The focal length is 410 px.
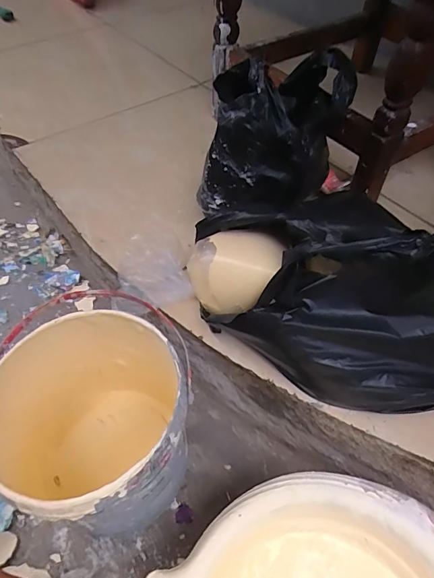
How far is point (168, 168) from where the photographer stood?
670 mm

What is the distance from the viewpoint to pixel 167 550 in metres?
0.458

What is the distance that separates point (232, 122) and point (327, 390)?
0.943 feet

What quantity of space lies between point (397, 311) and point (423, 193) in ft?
1.210

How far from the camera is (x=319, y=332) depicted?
37.3 cm

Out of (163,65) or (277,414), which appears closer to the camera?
(277,414)

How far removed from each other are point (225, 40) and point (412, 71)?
366 millimetres

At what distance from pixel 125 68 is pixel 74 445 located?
2.722 ft

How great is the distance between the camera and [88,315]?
41.6cm

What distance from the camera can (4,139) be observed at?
776 millimetres

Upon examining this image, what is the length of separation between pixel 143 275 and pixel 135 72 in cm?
68.7

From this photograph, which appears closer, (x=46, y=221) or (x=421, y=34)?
(x=421, y=34)

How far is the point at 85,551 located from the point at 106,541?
0.024m

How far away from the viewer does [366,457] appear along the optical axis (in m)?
0.440

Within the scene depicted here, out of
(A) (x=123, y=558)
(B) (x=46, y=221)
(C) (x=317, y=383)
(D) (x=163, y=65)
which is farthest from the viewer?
(D) (x=163, y=65)

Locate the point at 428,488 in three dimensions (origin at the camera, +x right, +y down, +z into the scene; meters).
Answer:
(0.220, 0.207, 0.431)

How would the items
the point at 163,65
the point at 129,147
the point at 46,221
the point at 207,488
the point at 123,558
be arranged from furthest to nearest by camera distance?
the point at 163,65
the point at 46,221
the point at 129,147
the point at 207,488
the point at 123,558

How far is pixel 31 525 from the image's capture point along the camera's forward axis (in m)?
0.472

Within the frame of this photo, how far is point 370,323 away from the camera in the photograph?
14.34 inches

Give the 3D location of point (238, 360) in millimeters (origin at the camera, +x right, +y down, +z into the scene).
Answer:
(24, 78, 448)

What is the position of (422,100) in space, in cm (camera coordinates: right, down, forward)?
(28.2, -25.9, 56.7)

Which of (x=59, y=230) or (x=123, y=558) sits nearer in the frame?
(x=123, y=558)

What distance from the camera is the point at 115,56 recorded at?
97.8cm
